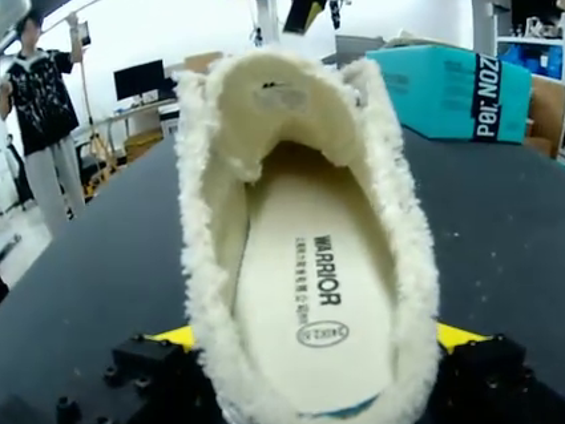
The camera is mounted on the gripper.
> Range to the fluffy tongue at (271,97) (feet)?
0.4
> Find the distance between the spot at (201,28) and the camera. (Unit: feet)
8.5
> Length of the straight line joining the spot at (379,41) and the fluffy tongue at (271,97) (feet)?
11.1
